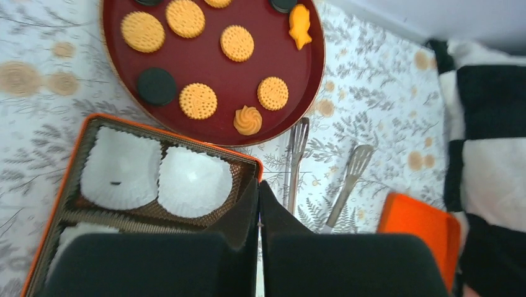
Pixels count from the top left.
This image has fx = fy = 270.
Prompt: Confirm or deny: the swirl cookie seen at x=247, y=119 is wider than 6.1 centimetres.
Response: No

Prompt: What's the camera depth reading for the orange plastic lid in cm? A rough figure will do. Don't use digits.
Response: Fifty centimetres

